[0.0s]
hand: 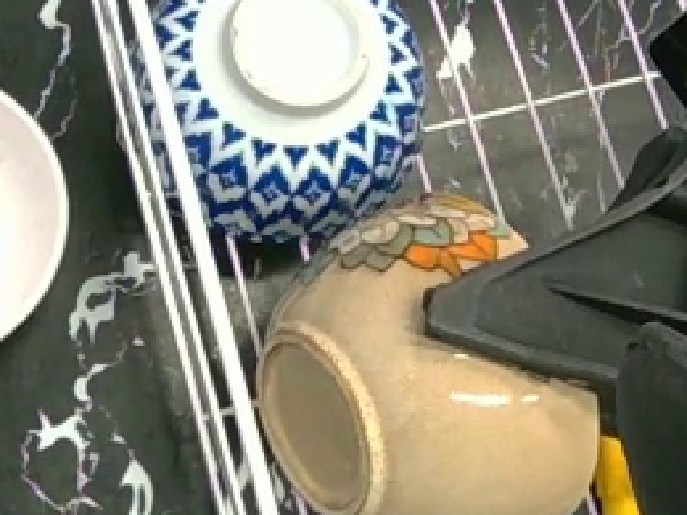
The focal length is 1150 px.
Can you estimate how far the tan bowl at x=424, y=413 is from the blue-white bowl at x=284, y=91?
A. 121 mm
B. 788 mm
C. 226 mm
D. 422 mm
A
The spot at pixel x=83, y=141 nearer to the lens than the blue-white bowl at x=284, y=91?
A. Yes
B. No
B
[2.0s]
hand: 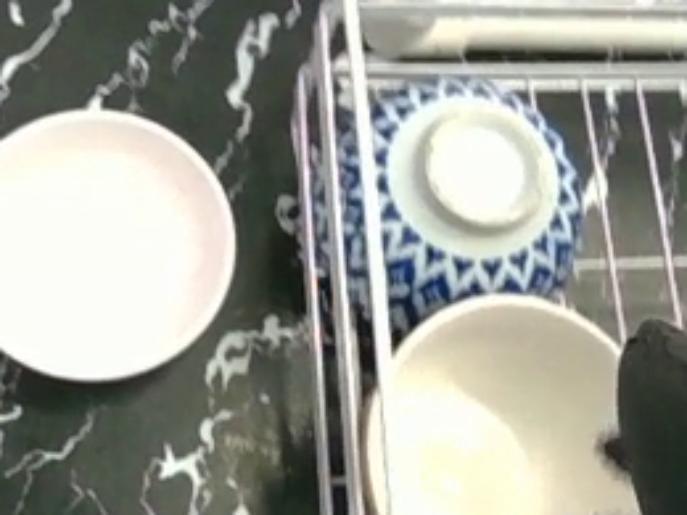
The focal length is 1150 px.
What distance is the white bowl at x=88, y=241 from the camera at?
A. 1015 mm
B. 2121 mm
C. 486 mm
C
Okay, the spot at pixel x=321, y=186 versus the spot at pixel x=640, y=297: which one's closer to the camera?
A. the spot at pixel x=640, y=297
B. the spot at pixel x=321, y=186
B
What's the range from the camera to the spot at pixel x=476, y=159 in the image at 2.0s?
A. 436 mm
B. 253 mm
A
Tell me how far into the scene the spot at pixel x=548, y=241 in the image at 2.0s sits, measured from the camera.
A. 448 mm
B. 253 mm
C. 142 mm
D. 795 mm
A
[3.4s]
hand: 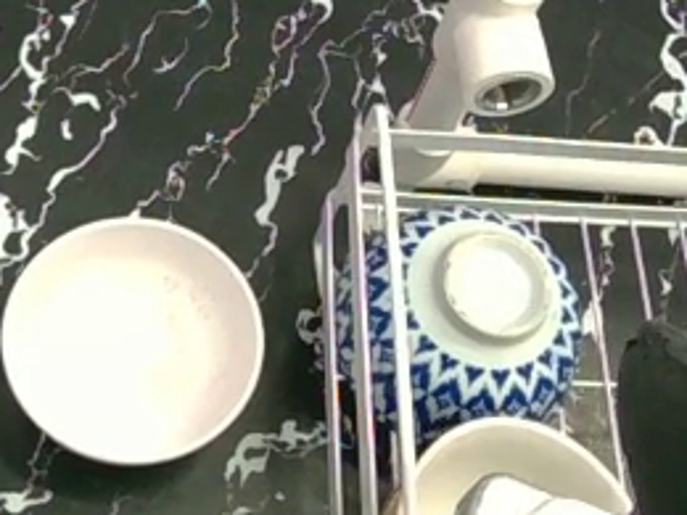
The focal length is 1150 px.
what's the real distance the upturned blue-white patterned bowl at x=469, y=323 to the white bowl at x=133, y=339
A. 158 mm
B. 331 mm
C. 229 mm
A
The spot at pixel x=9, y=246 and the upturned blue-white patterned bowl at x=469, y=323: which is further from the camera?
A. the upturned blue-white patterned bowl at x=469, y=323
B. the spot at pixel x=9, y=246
B
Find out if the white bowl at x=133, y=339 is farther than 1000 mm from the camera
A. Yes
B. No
B
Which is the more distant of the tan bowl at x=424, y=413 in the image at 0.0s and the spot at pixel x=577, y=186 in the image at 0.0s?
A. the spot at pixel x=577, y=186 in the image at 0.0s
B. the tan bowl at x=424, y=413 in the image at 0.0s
A
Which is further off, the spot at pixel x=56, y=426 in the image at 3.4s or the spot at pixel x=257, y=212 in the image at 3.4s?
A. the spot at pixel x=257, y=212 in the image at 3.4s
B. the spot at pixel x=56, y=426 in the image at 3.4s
A
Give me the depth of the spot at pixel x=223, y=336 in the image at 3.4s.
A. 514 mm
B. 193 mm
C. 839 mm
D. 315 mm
A
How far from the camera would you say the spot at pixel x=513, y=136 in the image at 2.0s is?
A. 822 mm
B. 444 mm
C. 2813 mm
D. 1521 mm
B
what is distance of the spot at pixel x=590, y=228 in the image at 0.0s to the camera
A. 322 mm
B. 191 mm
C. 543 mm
A
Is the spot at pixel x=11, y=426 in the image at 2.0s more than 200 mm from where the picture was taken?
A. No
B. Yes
B
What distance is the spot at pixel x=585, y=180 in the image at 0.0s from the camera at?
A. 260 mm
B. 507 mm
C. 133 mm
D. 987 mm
B
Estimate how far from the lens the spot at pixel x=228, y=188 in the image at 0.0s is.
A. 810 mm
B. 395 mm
B
